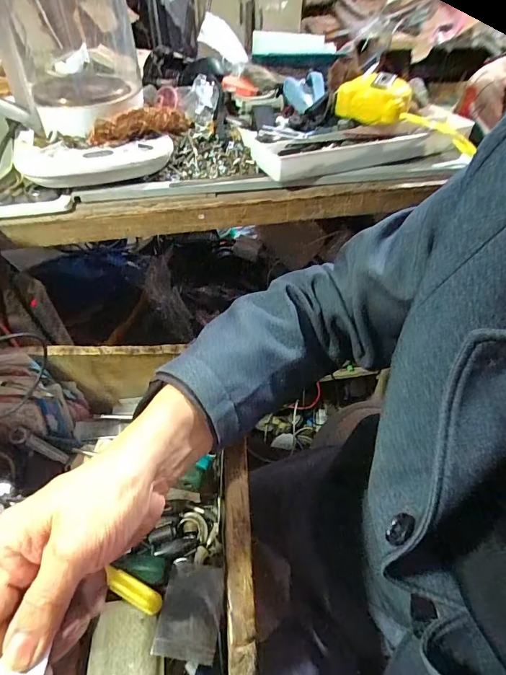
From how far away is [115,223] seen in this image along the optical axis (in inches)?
17.58

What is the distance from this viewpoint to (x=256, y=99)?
0.513 meters

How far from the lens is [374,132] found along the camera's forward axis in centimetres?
50.5

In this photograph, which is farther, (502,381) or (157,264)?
(157,264)

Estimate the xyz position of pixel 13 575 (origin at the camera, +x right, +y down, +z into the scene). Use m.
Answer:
(-0.129, 0.128, 0.220)

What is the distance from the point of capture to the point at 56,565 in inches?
8.42

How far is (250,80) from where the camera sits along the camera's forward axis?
518mm

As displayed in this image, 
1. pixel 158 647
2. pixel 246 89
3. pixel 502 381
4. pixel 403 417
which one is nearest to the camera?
pixel 502 381

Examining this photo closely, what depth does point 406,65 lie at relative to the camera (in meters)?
1.905

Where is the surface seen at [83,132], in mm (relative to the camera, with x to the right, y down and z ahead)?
(-190, -230, 460)

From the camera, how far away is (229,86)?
20.39 inches

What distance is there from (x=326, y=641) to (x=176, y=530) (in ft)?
0.727

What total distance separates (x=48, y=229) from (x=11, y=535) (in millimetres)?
323

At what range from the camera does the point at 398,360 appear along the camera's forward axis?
0.969ft

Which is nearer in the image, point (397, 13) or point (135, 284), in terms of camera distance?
point (135, 284)

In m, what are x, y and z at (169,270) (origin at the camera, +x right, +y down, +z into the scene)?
(-0.154, -0.123, 0.758)

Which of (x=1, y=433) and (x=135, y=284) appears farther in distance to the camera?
(x=135, y=284)

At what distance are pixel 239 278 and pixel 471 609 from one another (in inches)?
25.13

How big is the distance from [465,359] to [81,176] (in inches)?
15.64

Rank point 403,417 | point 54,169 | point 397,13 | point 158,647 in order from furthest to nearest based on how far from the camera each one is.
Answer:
point 397,13 → point 54,169 → point 158,647 → point 403,417

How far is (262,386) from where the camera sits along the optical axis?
0.338 m

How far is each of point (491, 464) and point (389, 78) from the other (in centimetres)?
45.3
